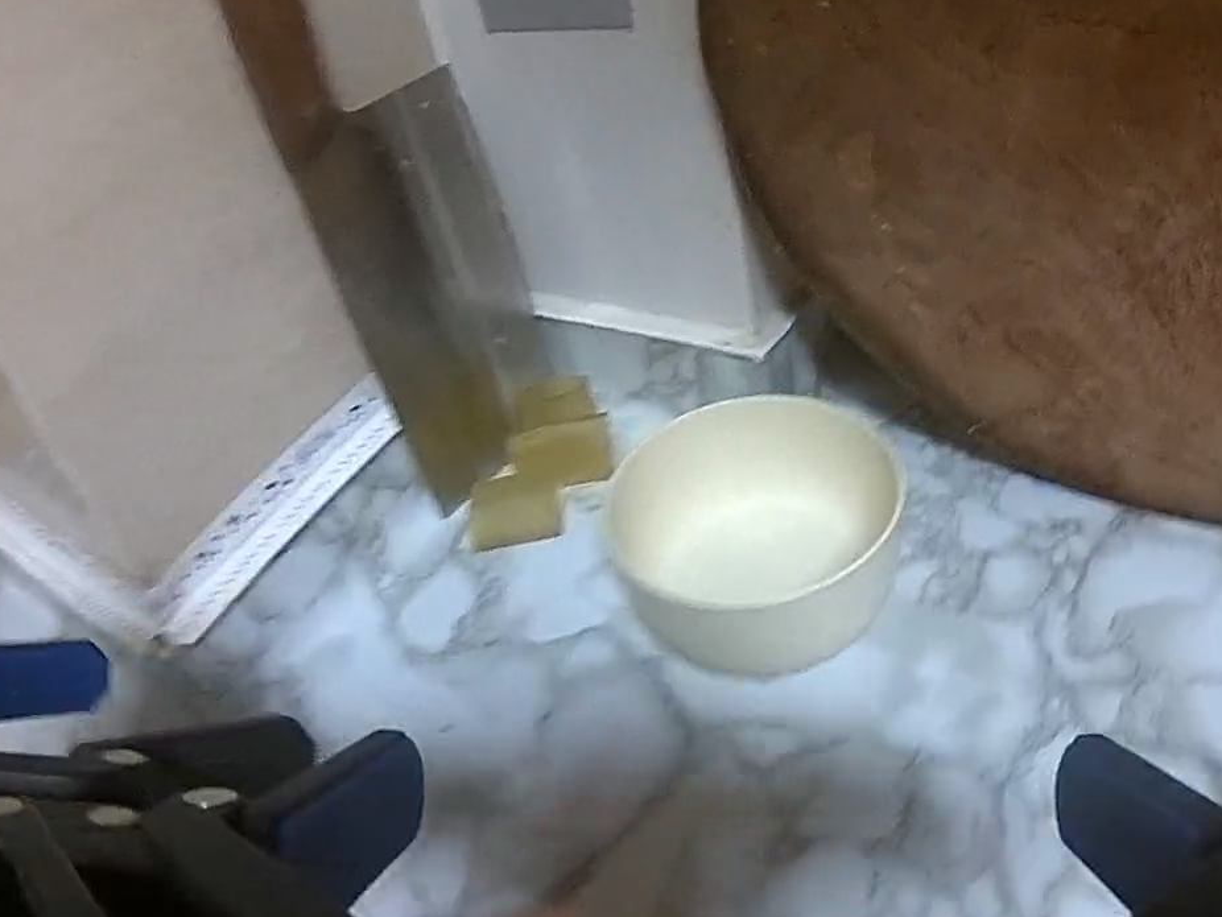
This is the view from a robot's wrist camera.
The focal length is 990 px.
Query: The cream bowl at (754, 521) width in mm?
Result: 113
Query: How far from the camera would you say the cream bowl at (754, 521) is in mm?
Result: 426
